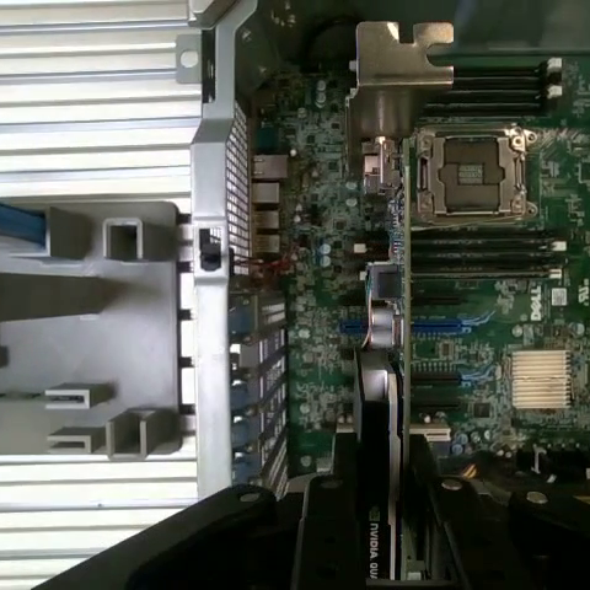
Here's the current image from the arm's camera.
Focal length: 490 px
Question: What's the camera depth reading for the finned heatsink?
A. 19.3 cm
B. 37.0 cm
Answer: B

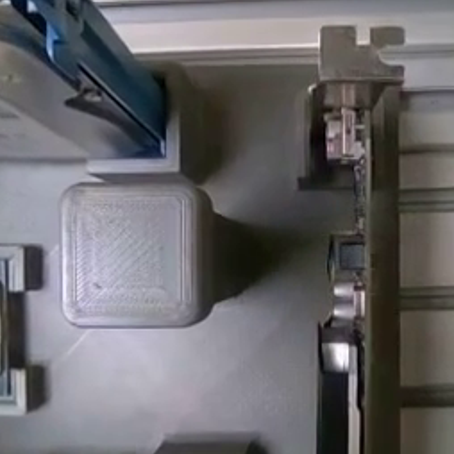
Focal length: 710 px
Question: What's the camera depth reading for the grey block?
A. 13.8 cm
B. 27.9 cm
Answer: A

